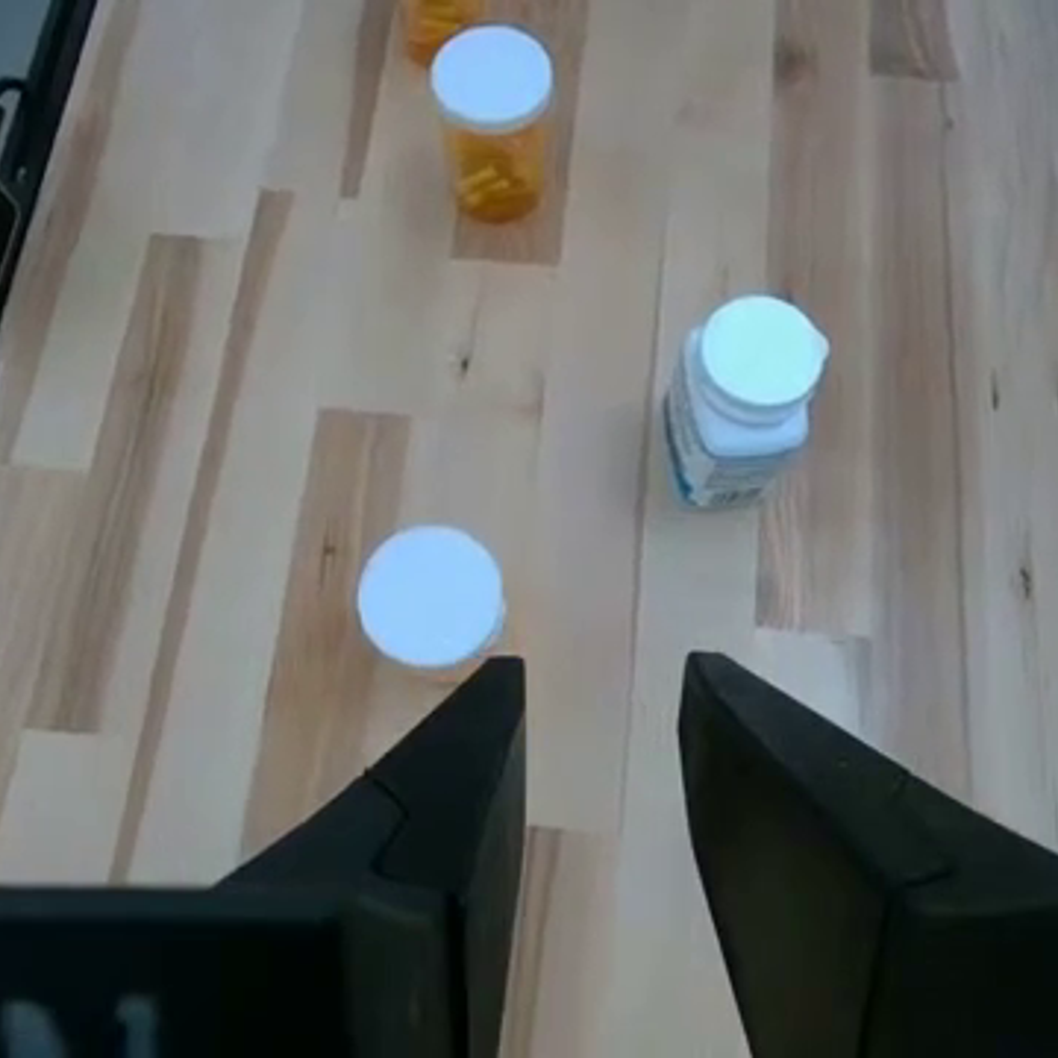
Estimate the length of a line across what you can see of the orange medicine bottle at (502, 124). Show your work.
Actual span ≈ 3.8 cm
Edge pixels: (445, 124), (545, 124)
Apparent span = 545 − 445 = 100 px
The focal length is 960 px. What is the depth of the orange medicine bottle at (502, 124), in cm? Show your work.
Distance from the camera = focal length × actual span / apparent span = 960 × 3.8 / 100 = 36.5 cm
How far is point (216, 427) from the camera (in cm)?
38.7
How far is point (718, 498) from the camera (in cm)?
36.7
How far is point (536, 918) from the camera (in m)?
0.33
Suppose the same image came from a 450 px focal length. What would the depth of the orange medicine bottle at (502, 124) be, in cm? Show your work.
Distance from the camera = focal length × actual span / apparent span = 450 × 3.8 / 100 = 17.1 cm
